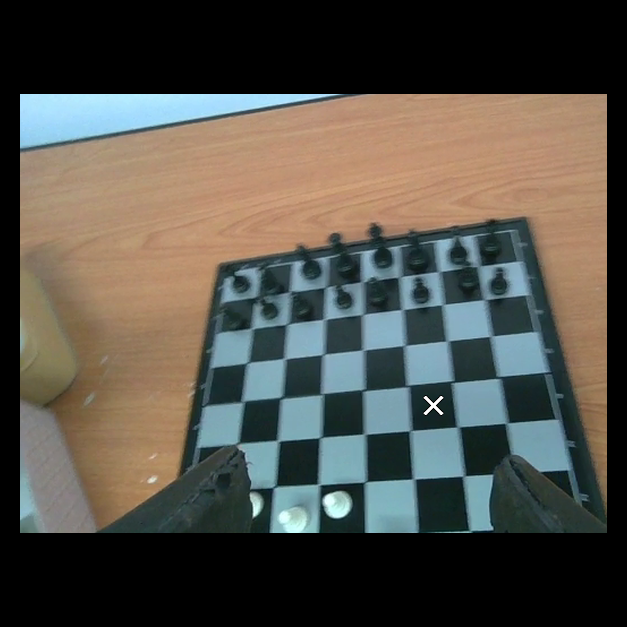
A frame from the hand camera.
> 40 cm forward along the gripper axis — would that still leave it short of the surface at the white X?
No
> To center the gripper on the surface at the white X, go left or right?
Right
